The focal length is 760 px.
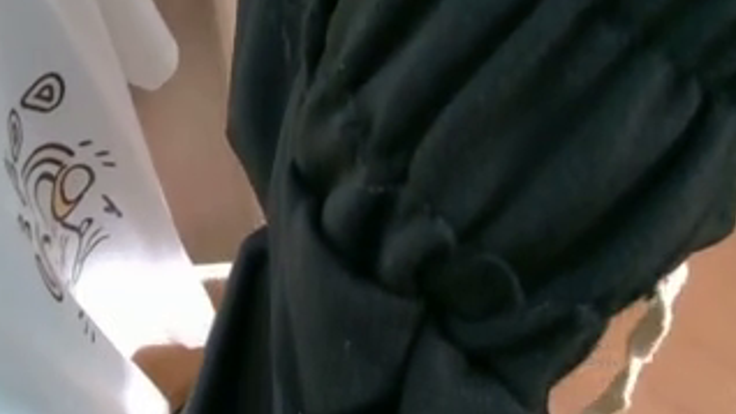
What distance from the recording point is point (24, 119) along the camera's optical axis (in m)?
0.490

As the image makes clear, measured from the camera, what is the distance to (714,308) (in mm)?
1429

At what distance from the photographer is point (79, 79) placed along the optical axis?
51.6 cm

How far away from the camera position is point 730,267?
4.830 ft

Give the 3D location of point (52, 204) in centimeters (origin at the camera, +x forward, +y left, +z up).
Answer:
(57.4, 25.1, 0.3)

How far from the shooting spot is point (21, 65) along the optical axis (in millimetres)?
461

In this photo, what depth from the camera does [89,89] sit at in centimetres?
53.3

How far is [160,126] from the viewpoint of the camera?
35.00 inches

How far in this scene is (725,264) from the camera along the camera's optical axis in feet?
4.827

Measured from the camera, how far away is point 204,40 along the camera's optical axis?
33.10 inches

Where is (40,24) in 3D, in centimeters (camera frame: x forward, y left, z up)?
(46.8, 20.9, 11.7)
